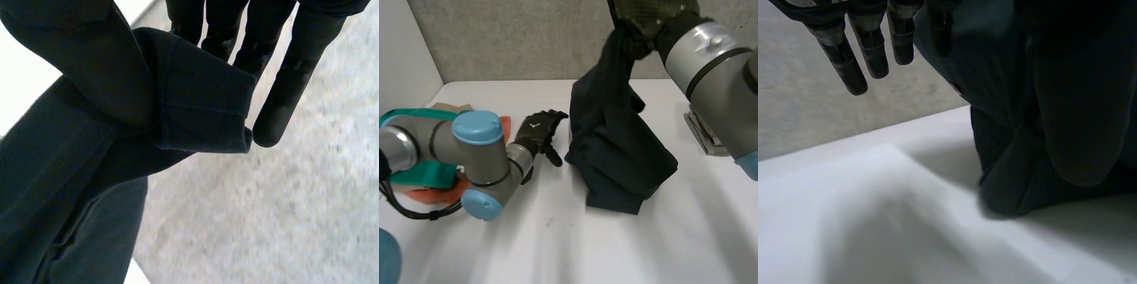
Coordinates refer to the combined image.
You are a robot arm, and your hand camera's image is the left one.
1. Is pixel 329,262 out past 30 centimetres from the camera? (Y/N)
Y.
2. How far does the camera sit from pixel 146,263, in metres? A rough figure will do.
Approximately 0.67 metres.
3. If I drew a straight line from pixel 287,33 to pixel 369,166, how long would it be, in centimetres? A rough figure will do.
Approximately 40 centimetres.
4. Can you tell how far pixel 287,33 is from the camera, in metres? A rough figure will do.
Approximately 0.69 metres.
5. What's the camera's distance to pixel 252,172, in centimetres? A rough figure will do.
Approximately 63 centimetres.
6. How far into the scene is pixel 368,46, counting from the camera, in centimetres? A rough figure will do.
Approximately 61 centimetres.
